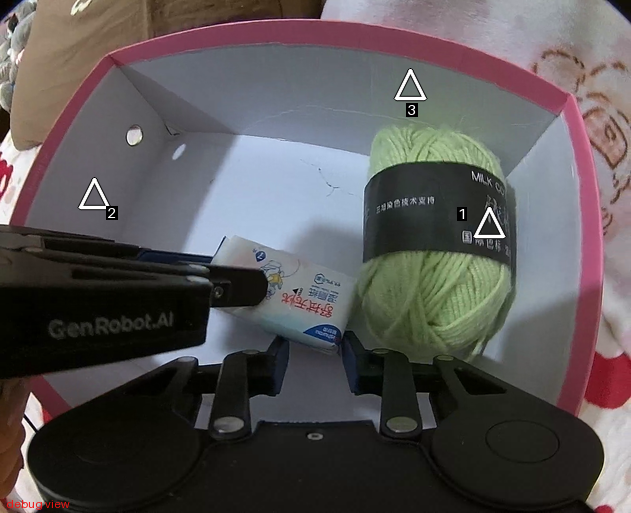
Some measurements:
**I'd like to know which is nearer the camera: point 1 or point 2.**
point 1

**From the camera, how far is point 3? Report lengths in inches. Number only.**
4.5

